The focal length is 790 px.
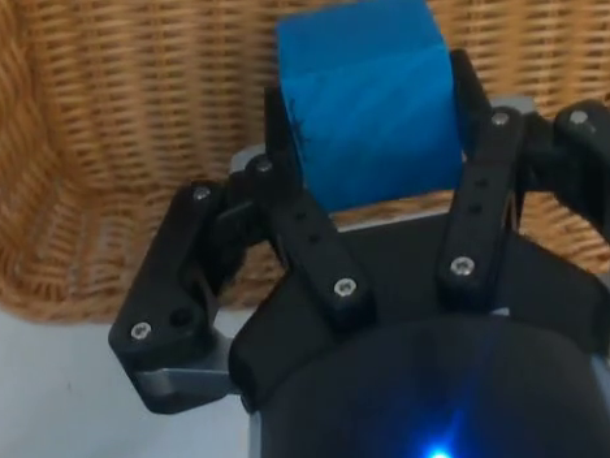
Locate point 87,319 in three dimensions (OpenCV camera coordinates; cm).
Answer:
(-8.8, 3.7, 31.8)

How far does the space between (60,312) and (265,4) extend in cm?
14.7

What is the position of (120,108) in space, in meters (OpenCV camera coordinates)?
(-0.077, -0.050, 0.326)

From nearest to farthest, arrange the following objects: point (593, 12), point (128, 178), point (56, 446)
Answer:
point (593, 12)
point (128, 178)
point (56, 446)

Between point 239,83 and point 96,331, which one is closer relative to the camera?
point 239,83

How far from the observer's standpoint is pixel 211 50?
31.4cm

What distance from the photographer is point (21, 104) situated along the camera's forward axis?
31.1 cm

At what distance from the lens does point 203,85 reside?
0.321 m

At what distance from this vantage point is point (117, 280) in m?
0.323

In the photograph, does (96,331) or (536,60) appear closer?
(536,60)

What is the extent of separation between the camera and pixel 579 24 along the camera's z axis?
31.7cm

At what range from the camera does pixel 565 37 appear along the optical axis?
12.59 inches

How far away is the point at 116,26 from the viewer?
0.305m

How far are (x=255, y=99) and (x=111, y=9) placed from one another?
0.067 m

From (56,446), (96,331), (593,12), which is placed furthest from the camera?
(56,446)

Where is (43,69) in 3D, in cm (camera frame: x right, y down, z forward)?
(-10.5, -6.4, 31.4)

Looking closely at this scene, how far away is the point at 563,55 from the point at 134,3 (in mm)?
172

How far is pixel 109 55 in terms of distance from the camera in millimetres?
312

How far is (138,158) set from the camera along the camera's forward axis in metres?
0.338

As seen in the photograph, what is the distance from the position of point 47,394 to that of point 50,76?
0.197 m

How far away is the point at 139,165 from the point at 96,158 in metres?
0.018

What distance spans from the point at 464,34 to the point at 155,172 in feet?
0.464

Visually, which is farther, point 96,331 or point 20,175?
point 96,331
